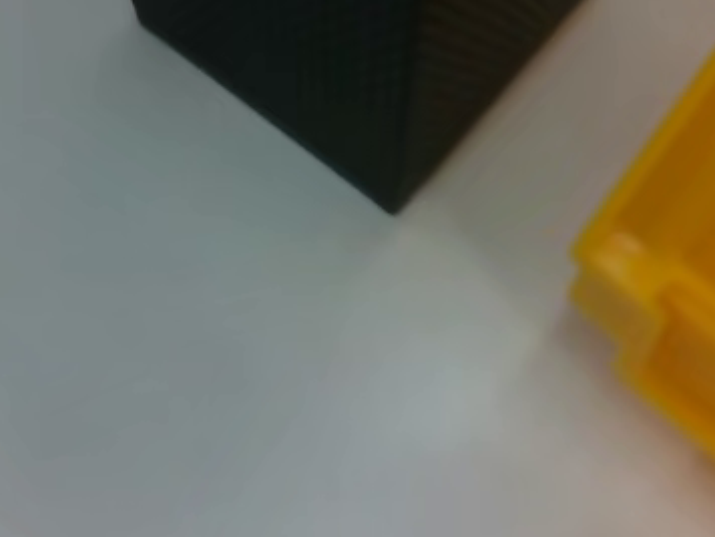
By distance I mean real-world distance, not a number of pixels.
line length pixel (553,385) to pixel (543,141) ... 0.05 m
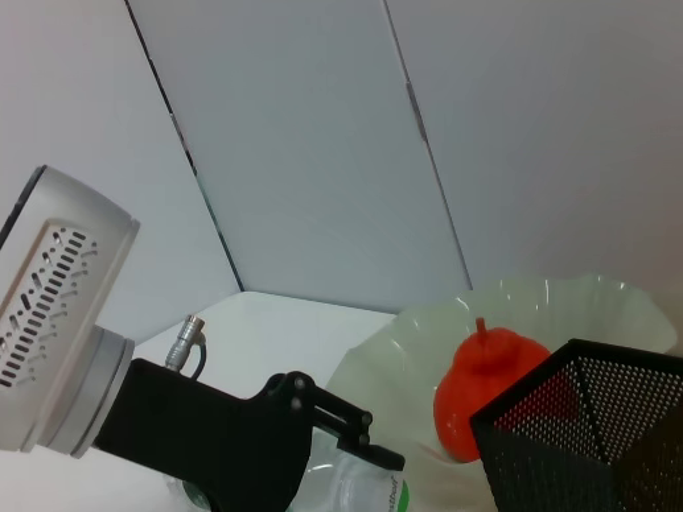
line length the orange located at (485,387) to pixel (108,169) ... 0.58 m
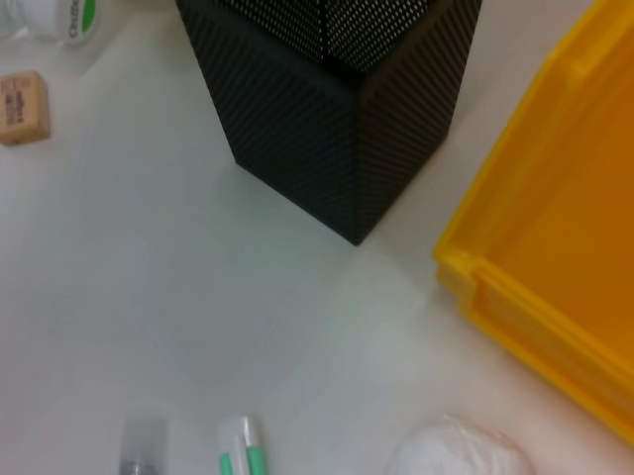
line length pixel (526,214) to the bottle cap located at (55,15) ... 0.22 m
